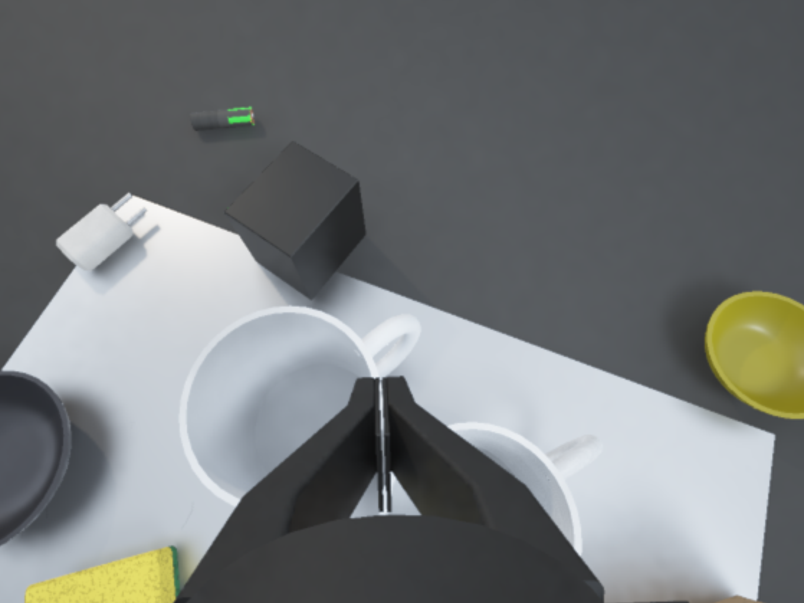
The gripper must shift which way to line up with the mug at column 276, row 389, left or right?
Going by the photo, left.
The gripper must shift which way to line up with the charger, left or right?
Going by the photo, left.
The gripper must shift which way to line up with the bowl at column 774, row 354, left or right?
Going by the photo, right.
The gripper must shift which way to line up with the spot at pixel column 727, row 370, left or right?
Going by the photo, right.
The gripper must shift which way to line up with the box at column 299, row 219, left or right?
Going by the photo, left.
